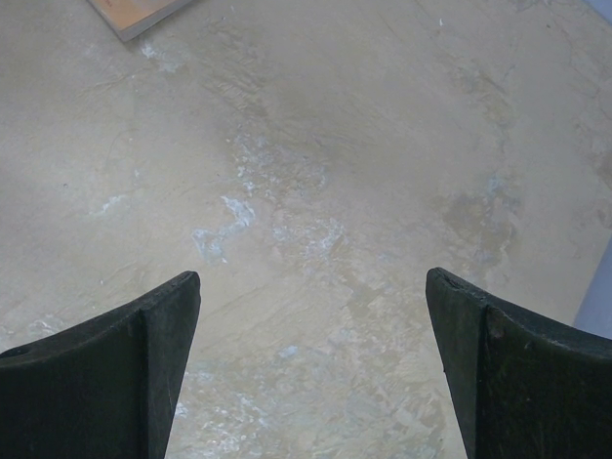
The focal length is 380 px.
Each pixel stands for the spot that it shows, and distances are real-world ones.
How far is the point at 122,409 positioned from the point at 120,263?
0.237 m

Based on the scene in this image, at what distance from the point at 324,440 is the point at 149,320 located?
0.904 feet

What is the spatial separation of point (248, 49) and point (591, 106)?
377mm

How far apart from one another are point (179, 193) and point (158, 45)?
0.127 metres

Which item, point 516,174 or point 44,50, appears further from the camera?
point 516,174

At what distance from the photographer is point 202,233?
0.318 metres

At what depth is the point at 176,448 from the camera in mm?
300

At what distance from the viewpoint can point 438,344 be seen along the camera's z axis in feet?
0.441

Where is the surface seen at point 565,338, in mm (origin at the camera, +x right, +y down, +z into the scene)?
(53, 22, 76)

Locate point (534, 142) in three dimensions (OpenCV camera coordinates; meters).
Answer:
(0.241, -0.092, 0.397)

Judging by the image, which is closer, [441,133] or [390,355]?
[390,355]

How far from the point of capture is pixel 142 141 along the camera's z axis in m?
0.315

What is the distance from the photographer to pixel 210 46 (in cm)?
33.3

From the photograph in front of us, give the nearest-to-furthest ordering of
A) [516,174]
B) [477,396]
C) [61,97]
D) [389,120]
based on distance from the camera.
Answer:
[477,396] → [61,97] → [389,120] → [516,174]

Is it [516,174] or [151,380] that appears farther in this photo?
[516,174]

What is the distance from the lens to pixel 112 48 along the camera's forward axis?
316mm

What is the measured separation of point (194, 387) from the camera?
306mm

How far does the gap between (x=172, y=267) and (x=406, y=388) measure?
0.762 ft

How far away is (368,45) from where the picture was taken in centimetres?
36.6

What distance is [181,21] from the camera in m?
0.330

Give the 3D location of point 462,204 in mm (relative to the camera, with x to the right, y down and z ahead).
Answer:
(153, -24, 372)

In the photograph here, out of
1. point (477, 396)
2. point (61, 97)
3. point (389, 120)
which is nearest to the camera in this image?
point (477, 396)

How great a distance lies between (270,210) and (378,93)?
0.503ft
